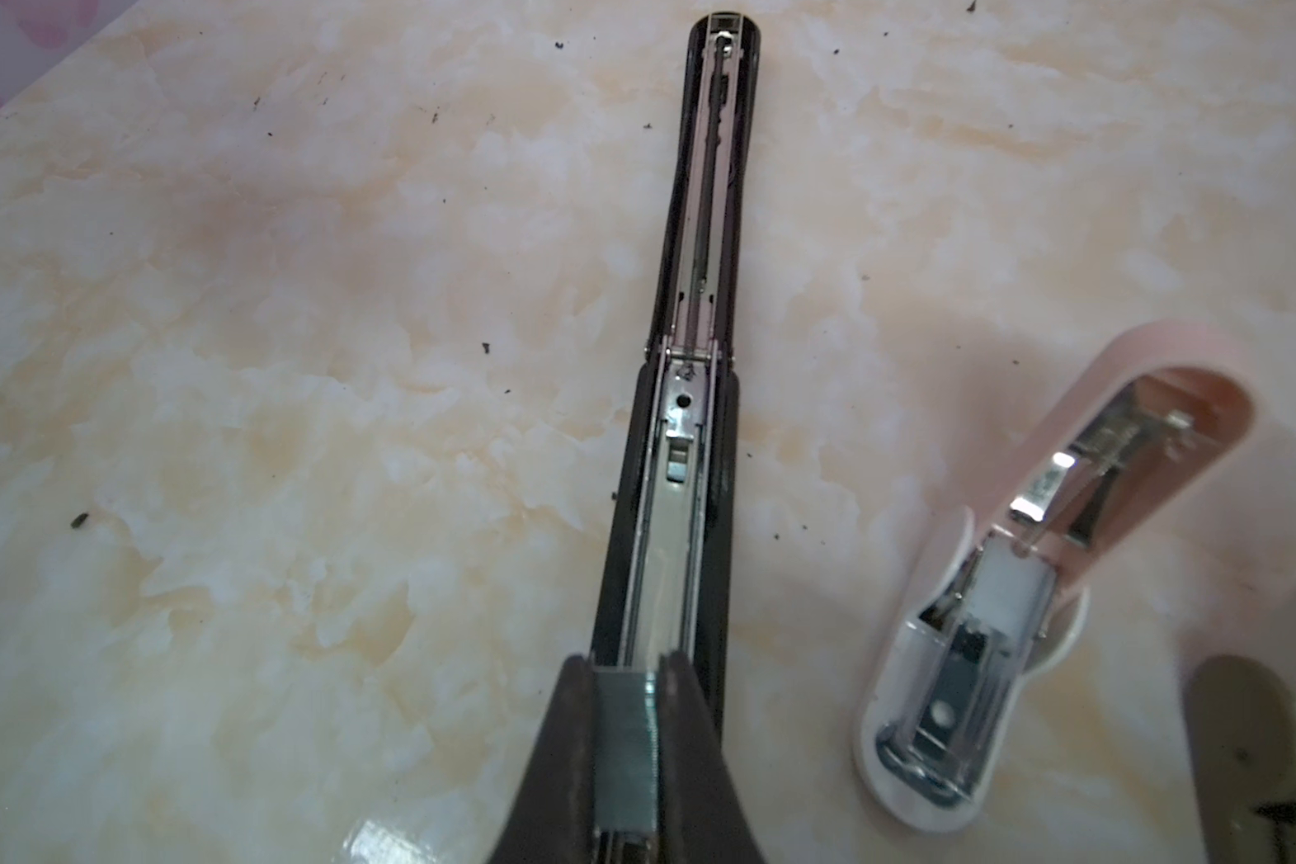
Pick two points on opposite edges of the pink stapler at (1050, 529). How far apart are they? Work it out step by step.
Actual size ≈ 11.0 cm
Opposite edges: (868, 787), (1197, 324)
Size in pixels = sqrt((1197 - 868)^2 + (787 - 324)^2) = 568 px
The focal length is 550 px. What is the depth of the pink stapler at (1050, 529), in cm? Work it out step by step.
Distance from the camera = focal length * actual size / size in pixels = 550 * 11.0 / 568 = 10.7 cm
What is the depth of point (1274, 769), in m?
0.109
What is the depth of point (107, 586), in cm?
17.0
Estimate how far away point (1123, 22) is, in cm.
23.1
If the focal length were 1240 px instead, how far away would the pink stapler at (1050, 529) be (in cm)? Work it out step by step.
Distance from the camera = focal length * actual size / size in pixels = 1240 * 11.0 / 568 = 24.0 cm
